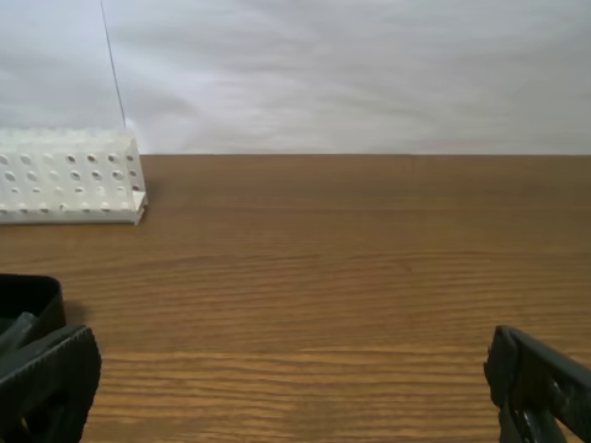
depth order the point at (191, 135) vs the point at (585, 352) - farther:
the point at (191, 135)
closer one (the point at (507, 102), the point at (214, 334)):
the point at (214, 334)
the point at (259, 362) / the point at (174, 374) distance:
6 cm
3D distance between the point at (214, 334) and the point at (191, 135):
37 cm
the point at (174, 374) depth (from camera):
29 cm
